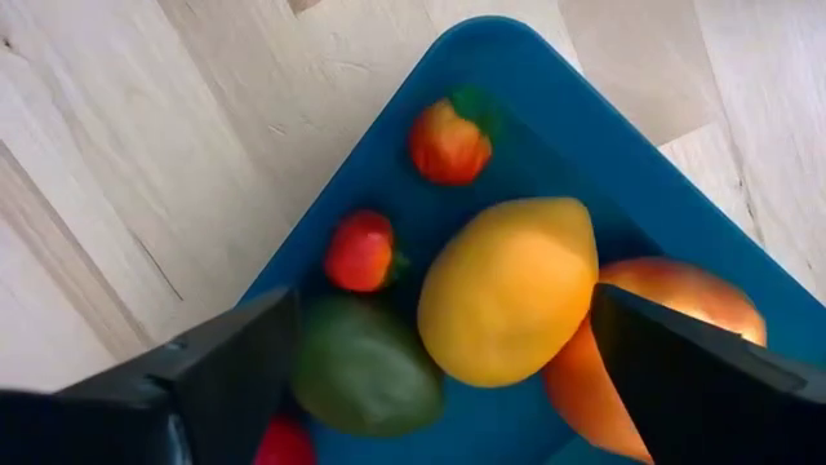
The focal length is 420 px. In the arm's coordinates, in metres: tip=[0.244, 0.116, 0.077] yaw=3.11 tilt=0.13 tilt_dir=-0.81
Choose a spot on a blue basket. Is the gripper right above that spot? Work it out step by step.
Blue basket: at (572, 150)
Where the gripper would land: (450, 259)
Error right in the picture: about 0.047 m
Error up in the picture: about 0.035 m
Picture right, in the arm's axes = (cos(yaw), sin(yaw)) = (cos(3.11), sin(3.11)) = (-1.000, 0.032)
Picture up, in the arm's axes = (-sin(yaw), cos(yaw)) = (-0.032, -1.000)
Move = error right * picture right + error up * picture up = 0.047 * (-1.000, 0.032) + 0.035 * (-0.032, -1.000) = (-0.048, -0.033) m
Target = tip + move = (0.244, 0.116) + (-0.048, -0.033) = (0.196, 0.083) m
Length of the move = sqrt((-0.048)^2 + (-0.033)^2) = 0.058 m
Lined up (within 0.02 m)? 0.058 >= 0.02, so no
